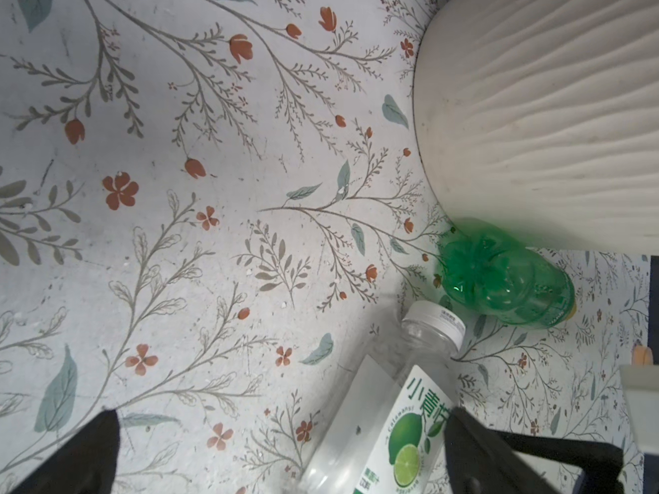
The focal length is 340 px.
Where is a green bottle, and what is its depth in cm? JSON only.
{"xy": [510, 280], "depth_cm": 24.3}
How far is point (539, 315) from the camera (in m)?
0.265
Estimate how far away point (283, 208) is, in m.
0.211
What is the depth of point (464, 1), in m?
0.255
